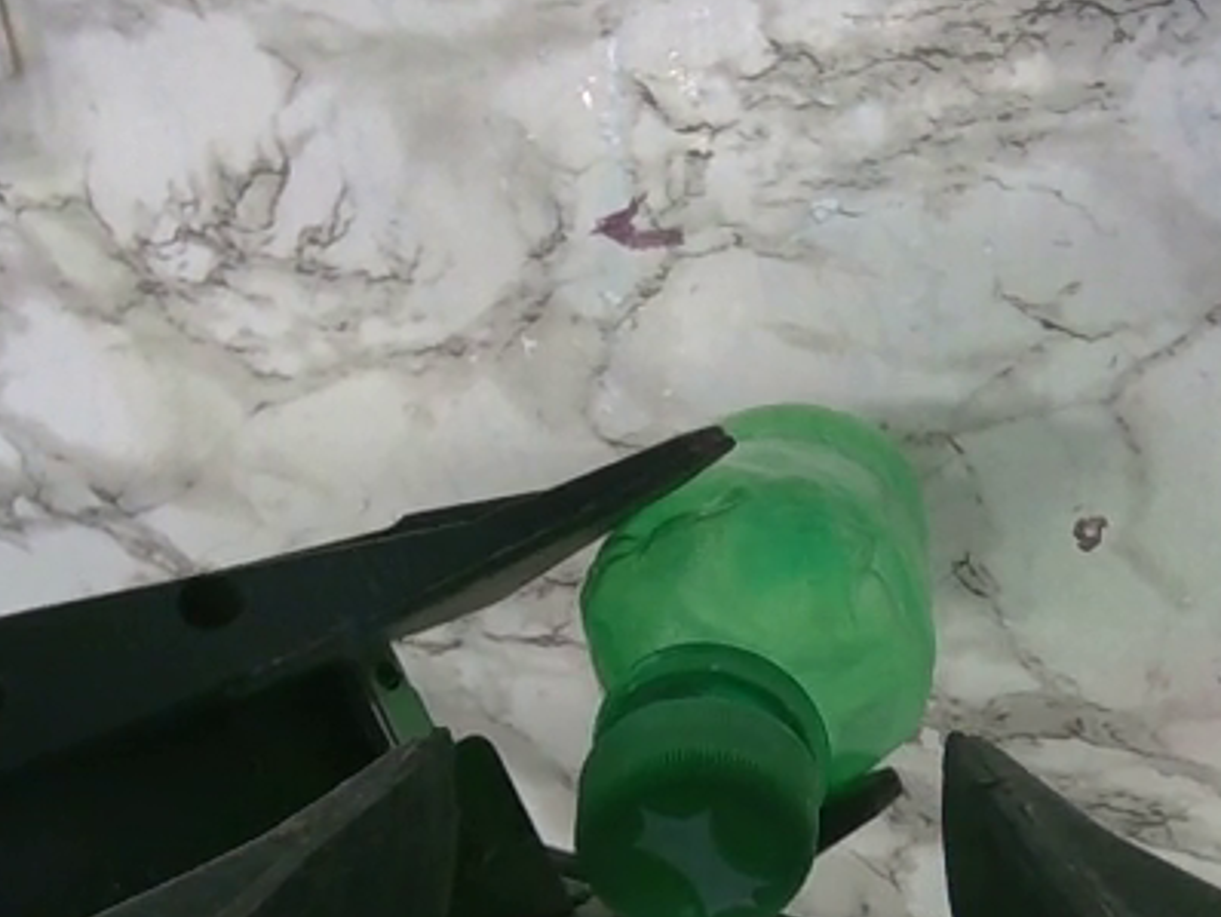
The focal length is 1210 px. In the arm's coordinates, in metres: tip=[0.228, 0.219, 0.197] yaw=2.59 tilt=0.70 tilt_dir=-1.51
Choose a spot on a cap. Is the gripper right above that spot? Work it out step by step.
Cap: pixel (704, 786)
Going straight down, the gripper lands at: (695, 767)
Error right in the image ≈ 0.006 m
Error up in the image ≈ 0.002 m
Image right, in the arm's axes = (cos(yaw), sin(yaw)) = (cos(2.59), sin(2.59)) = (-0.852, 0.524)
Image up, in the arm's axes = (-sin(yaw), cos(yaw)) = (-0.524, -0.852)
Move = error right × image right + error up × image up = 0.006 × (-0.852, 0.524) + 0.002 × (-0.524, -0.852) = (-0.006, 0.001) m
Goal = tip + move = (0.228, 0.219) + (-0.006, 0.001) = (0.222, 0.220) m
Distance to move = √((-0.006)² + 0.001²) = 0.006 m
Lined up (within 0.02 m)? 0.006 < 0.02, so yes
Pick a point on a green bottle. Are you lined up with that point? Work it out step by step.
Green bottle: pixel (756, 608)
Going straight down, the gripper lands at: (695, 767)
Error right in the image ≈ -0.008 m (as if seen from straight overhead; perspective puts the point's pixel right of the landing spot)
Error up in the image ≈ 0.009 m
Image right, in the arm's axes = (cos(yaw), sin(yaw)) = (cos(2.59), sin(2.59)) = (-0.852, 0.524)
Image up, in the arm's axes = (-sin(yaw), cos(yaw)) = (-0.524, -0.852)
Move = error right × image right + error up × image up = -0.008 × (-0.852, 0.524) + 0.009 × (-0.524, -0.852) = (0.002, -0.012) m
Goal = tip + move = (0.228, 0.219) + (0.002, -0.012) = (0.230, 0.207) m
Distance to move = √(0.002² + (-0.012)²) = 0.012 m
Lined up (within 0.02 m)? 0.012 < 0.02, so yes
